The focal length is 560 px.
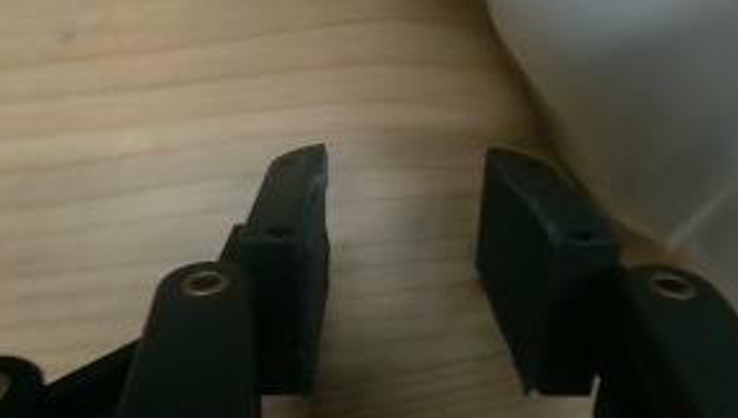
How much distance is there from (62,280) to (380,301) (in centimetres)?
6.7

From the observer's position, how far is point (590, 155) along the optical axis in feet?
0.363

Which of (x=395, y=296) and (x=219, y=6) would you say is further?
(x=219, y=6)

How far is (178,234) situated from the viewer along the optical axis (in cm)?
12.1

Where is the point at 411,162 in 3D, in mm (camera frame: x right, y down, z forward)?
(10, -11, 129)

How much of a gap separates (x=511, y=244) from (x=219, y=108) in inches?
3.16

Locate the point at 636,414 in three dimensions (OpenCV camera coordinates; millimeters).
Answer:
(32, 24, 69)

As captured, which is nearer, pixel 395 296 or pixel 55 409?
pixel 55 409

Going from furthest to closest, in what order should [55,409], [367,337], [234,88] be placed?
[234,88] > [367,337] > [55,409]

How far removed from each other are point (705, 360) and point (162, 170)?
109mm

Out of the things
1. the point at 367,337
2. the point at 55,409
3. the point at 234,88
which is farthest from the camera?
the point at 234,88

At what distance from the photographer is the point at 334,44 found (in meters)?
0.142

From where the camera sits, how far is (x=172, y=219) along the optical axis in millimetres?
122

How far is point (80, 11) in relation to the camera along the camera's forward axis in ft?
0.475

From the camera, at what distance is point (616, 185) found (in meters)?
0.110

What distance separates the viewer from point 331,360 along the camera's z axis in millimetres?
112

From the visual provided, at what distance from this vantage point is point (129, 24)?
0.143 meters

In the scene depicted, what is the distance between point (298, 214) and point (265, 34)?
0.080 metres

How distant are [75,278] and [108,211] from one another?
0.016 m

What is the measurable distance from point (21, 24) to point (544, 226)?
0.144 metres

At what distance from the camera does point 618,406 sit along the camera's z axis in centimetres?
7.3

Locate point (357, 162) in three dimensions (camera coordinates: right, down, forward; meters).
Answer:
(-0.003, -0.011, 0.129)

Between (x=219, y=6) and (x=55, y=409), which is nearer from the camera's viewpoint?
(x=55, y=409)
